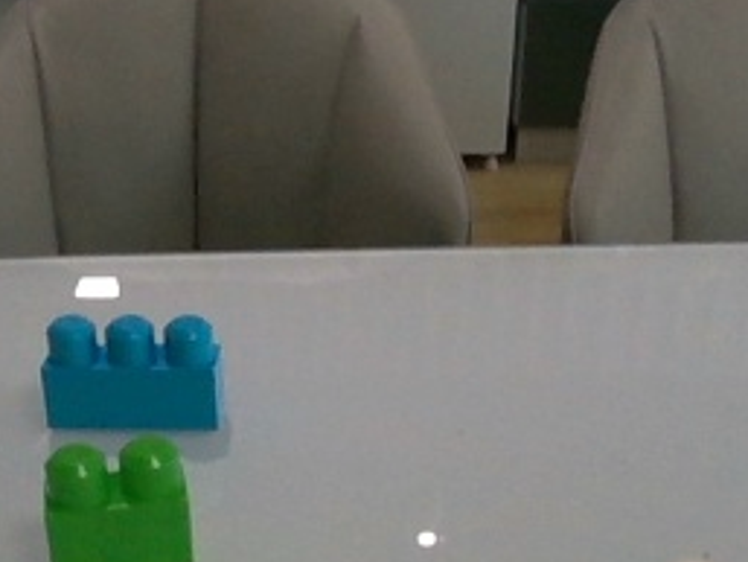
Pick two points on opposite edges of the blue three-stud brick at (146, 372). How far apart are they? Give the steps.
Real size ≈ 9.6 cm
Endpoints: (42, 372), (219, 372)
Size in pixels = 219 - 42 = 177 px
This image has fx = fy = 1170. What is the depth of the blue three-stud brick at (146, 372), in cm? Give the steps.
Distance from the camera = focal length · real size / size in pixels = 1170 · 9.6 / 177 = 63.5 cm
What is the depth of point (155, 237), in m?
1.076
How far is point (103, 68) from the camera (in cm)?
103.0
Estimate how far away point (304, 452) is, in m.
0.632
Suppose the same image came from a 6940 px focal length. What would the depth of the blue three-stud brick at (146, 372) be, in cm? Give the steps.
Distance from the camera = focal length · real size / size in pixels = 6940 · 9.6 / 177 = 376.4 cm
